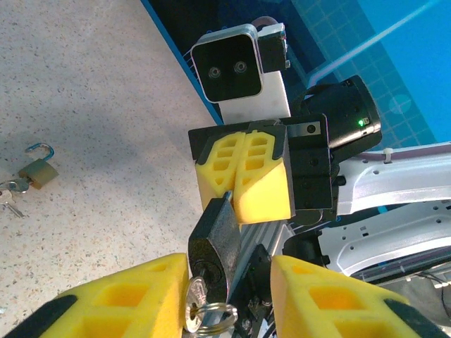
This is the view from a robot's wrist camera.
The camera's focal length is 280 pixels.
Prompt: What's the sideways direction that gets the gripper clear of the small brass padlock at [39, 171]?
Response: Right.

Prompt: As pictured, is the silver key at [194, 299] to the right or the left of the gripper fingers?
Response: Left.

Prompt: If the black padlock at [215, 243] stays put, which way does the small brass padlock at [39, 171] go to reach it, right or left?
Response: Right.

Prompt: Which way, up or down in the image, would the black padlock at [215, 243] have to slide to end up at the silver key at [194, 299]?
Response: Down.

Prompt: With respect to the small brass padlock at [39, 171], where is the silver key at [194, 299] in depth from the camera: closer or farther?
Response: Closer.

Prompt: Toward the small brass padlock at [39, 171], does the silver key at [194, 299] need to move up or down in the image?
Response: Up.

